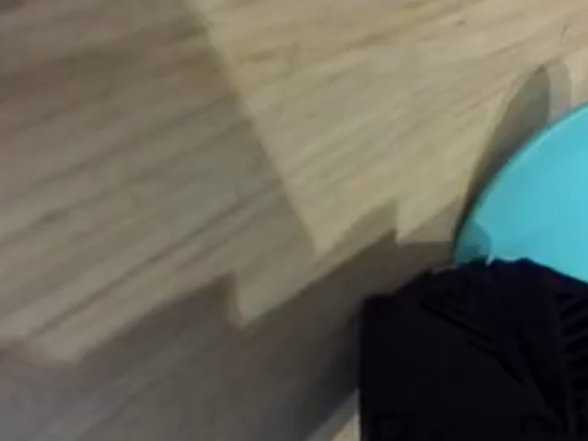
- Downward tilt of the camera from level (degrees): 34
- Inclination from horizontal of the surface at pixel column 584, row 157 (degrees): 27
